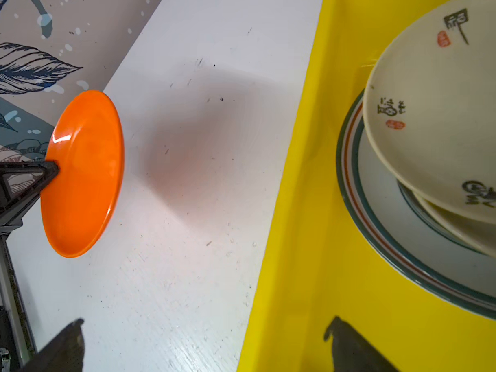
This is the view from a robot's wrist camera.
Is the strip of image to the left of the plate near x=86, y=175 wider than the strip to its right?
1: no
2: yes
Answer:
1
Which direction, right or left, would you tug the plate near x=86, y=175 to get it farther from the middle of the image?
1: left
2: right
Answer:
1
